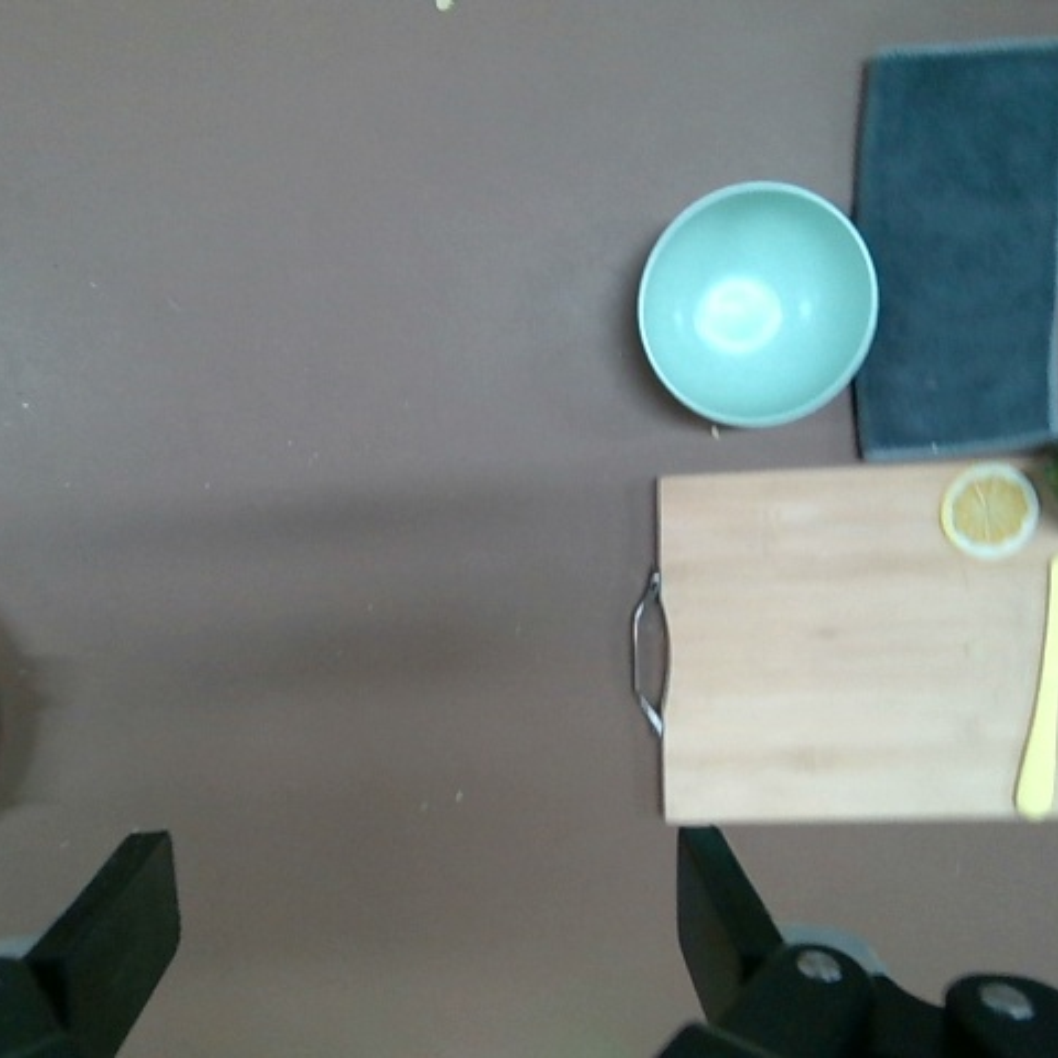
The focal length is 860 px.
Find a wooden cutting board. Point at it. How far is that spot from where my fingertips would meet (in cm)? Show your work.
Where the fingertips would meet: at (428, 842), depth ≈ 16.4 cm
Wooden cutting board: at (856, 660), depth ≈ 55.3 cm
Forward = object depth - fingertip depth = 55.3 - 16.4 = 38.9 cm
Right of the fingertips ≈ 25.3 cm
Down from the fingertips ≈ 2.4 cm
Total distance = √(forward² + right² + down²) = √(38.9² + 25.3² + 2.4²) = 46.5 cm
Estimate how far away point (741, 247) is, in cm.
50.6
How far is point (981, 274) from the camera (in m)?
0.515
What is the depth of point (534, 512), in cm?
56.2
